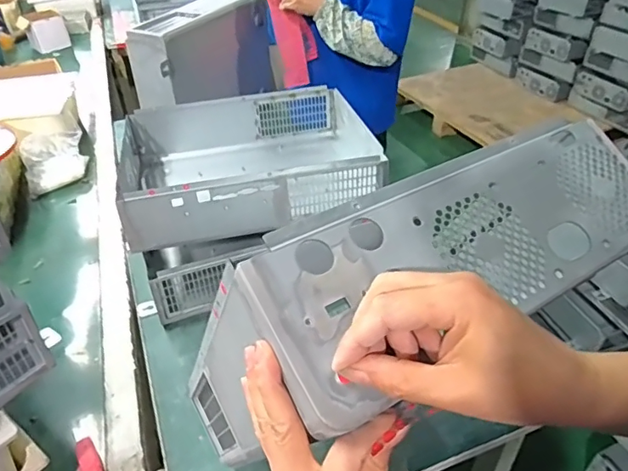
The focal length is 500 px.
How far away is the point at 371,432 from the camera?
0.268m

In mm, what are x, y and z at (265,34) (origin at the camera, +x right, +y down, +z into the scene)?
(-127, -524, 1297)

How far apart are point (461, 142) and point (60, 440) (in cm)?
240.4

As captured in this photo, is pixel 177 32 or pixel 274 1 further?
pixel 274 1

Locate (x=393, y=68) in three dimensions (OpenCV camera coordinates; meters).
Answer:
(0.205, -0.430, 1.291)

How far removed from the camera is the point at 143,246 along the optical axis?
0.746 m

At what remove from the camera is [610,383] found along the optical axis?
0.233m

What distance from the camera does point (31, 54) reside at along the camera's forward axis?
179.3 cm

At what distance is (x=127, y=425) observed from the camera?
0.672 m

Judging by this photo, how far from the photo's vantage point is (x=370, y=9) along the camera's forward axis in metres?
1.116

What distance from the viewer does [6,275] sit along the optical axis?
910mm

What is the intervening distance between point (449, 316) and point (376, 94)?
1159 mm

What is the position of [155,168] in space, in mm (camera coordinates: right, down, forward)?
(-311, -131, 966)

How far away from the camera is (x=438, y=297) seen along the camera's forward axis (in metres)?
0.231

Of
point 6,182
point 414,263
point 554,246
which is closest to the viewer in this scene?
point 414,263

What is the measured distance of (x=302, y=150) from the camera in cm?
103.7

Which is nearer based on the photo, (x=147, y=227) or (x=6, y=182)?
(x=147, y=227)

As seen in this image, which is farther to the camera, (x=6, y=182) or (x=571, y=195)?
(x=6, y=182)

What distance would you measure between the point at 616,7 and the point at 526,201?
2.480 m

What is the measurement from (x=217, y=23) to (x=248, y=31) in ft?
0.440

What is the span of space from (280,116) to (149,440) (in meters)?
0.642

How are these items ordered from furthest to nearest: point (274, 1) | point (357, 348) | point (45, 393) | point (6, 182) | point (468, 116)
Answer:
point (468, 116) > point (274, 1) > point (6, 182) > point (45, 393) > point (357, 348)

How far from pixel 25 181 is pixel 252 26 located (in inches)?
26.08
